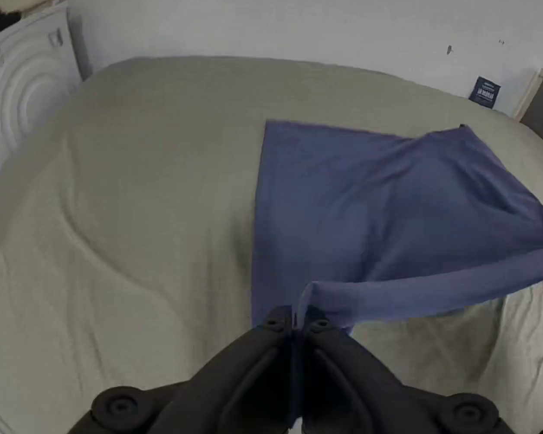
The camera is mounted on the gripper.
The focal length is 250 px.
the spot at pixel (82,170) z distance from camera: 37.0 centimeters
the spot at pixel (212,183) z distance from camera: 36.2 centimeters
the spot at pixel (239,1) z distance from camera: 65.9 centimeters
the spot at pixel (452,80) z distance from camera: 78.5 centimeters
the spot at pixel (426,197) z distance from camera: 29.0 centimeters
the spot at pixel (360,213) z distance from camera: 28.9 centimeters
